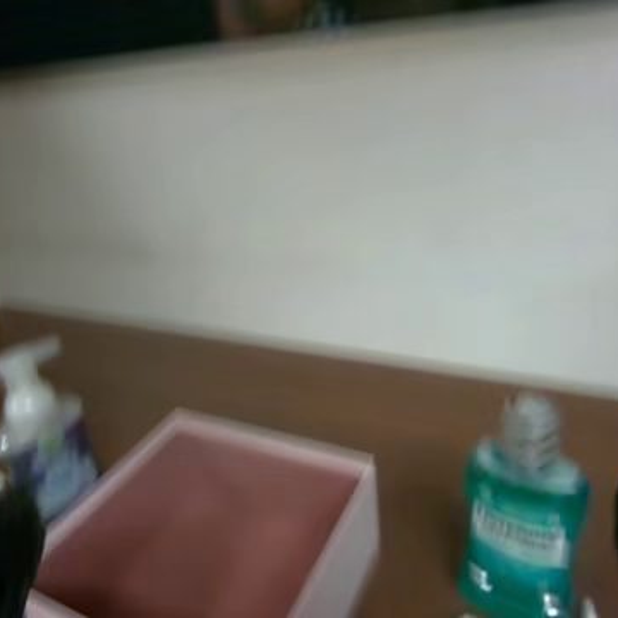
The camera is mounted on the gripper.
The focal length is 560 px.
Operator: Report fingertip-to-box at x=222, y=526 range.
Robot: 0.439 meters
